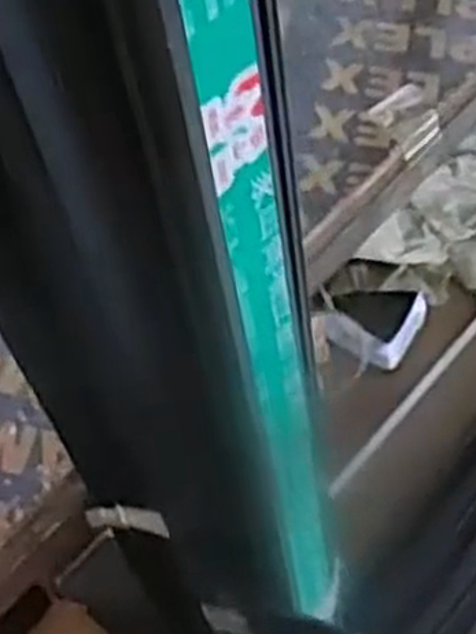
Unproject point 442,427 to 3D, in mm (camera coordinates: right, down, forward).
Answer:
(301, 159, 1539)

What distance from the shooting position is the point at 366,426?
144.7 centimetres

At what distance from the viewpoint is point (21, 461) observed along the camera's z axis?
0.69 m

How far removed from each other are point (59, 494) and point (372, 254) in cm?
83.7

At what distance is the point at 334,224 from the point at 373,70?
16.0 cm

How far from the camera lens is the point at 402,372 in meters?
1.46

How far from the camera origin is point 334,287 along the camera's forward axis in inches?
57.15

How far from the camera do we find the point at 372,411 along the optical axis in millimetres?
1447

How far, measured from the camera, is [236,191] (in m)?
0.27

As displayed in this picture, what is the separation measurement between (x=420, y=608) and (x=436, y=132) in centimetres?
84.4

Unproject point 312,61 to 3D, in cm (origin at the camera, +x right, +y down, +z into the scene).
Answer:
(6.3, -21.8, 85.2)

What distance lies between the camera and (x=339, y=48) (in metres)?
0.86

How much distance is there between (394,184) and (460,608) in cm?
83.6

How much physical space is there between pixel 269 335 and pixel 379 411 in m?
1.14

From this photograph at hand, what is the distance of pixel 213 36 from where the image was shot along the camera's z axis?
0.22 meters

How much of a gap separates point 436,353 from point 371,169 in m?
0.73

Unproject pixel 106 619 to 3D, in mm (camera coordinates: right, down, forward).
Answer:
(-134, 304, 1080)

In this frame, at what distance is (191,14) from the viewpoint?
0.21m
